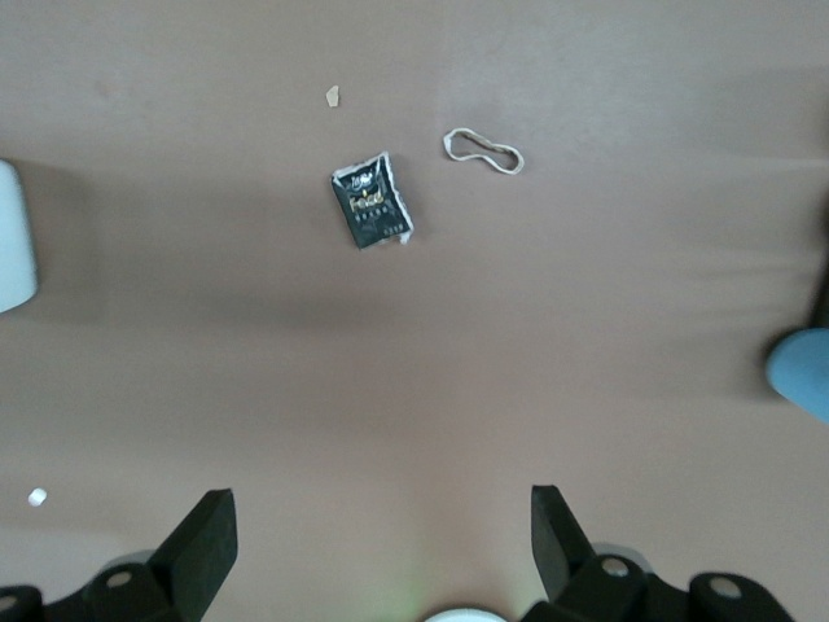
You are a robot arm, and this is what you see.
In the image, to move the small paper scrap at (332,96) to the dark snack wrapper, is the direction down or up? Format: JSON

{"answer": "down"}

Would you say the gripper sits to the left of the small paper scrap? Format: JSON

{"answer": false}

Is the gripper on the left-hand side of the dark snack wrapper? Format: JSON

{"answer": false}

